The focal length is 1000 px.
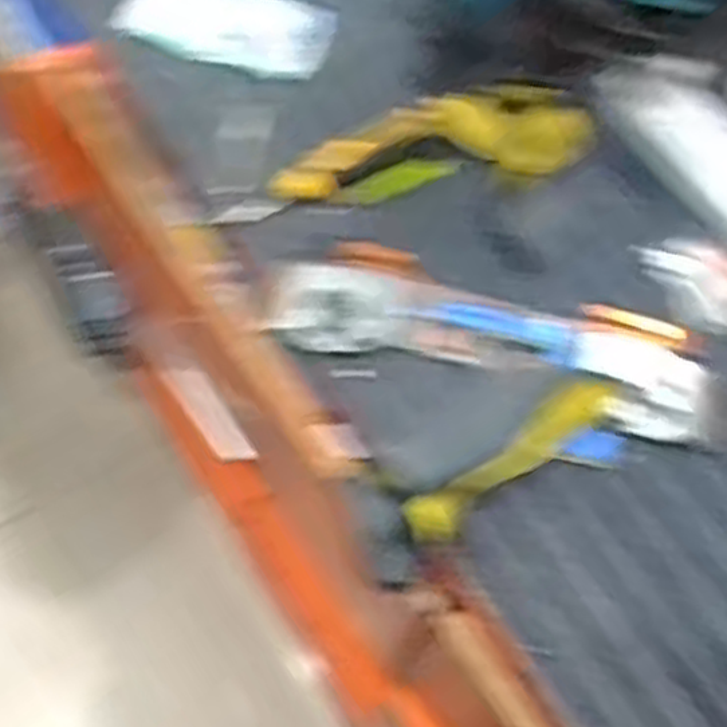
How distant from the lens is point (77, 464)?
1589 mm

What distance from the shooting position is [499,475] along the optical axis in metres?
0.74

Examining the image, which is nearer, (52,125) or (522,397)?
(522,397)

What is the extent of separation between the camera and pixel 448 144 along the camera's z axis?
2.999 feet

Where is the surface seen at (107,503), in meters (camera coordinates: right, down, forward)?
(-0.416, 0.229, 1.594)

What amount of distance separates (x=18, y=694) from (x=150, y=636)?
21.9 cm

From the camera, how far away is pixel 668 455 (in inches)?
30.97

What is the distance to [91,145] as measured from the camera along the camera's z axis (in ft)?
2.89

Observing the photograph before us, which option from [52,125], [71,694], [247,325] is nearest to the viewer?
[247,325]

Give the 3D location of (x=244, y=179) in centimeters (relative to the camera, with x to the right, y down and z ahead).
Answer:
(-10.5, -16.1, 88.7)

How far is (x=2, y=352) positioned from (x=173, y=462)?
326mm

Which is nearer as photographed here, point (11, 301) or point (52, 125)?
point (52, 125)

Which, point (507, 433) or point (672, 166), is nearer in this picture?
point (507, 433)

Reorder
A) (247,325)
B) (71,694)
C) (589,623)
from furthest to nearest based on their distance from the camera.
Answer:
(71,694) → (247,325) → (589,623)

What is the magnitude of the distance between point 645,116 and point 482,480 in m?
0.39

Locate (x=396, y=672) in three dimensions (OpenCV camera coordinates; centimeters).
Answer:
(2.9, 27.5, 88.2)

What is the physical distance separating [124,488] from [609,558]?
102.6cm

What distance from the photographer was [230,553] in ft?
5.21

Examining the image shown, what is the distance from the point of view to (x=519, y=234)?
88.7cm

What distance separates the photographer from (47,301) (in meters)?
1.58

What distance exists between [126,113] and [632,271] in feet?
1.52

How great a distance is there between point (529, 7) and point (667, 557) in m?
0.50

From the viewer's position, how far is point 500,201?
2.914 ft
